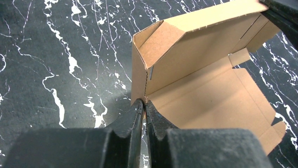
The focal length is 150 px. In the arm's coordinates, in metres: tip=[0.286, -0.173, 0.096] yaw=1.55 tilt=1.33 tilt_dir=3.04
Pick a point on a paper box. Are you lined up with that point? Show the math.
Paper box: pixel (197, 95)
Spot straight below the gripper: (143, 103)
Gap right in the picture ≈ 0.096 m
Gap up in the picture ≈ 0.037 m
Picture right, in the arm's axes = (cos(yaw), sin(yaw)) = (cos(1.55), sin(1.55)) = (0.021, 1.000)
Picture up, in the arm's axes = (-sin(yaw), cos(yaw)) = (-1.000, 0.021)
Move = gap right × picture right + gap up × picture up = 0.096 × (0.021, 1.000) + 0.037 × (-1.000, 0.021) = (-0.035, 0.097) m
Target = tip + move = (0.286, -0.173) + (-0.035, 0.097) = (0.251, -0.076) m
Length of the move = √((-0.035)² + 0.097²) = 0.103 m
Lined up (within 0.02 m)? 0.103 ≥ 0.02, so no
